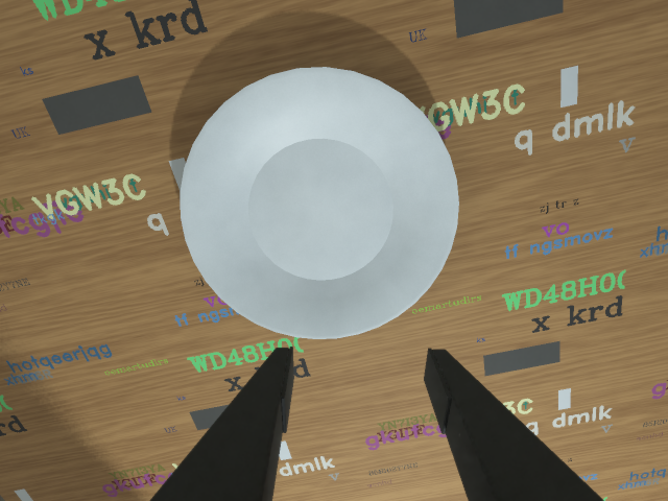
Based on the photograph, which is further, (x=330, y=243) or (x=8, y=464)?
(x=8, y=464)

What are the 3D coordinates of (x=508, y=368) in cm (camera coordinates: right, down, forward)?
(14.4, 9.7, 28.6)

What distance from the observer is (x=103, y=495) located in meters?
0.326

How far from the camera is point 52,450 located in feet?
1.003

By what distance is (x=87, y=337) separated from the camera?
0.877 ft

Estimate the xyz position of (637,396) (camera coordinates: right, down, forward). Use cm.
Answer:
(26.0, 12.5, 29.9)

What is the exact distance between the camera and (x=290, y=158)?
22.0 centimetres

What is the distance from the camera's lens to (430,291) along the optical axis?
26.0cm

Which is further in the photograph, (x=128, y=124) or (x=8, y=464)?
(x=8, y=464)

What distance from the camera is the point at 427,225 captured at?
0.744 feet

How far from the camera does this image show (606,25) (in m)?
0.202

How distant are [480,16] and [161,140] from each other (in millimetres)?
204

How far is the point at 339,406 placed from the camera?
0.970 feet

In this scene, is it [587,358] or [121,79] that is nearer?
[121,79]

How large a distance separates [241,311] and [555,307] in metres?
0.235

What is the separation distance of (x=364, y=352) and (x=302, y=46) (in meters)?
0.218

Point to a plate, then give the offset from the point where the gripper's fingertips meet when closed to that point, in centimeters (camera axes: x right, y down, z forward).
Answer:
(319,203), offset (-1.8, -6.8, 11.7)

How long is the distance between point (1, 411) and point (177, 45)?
327 millimetres
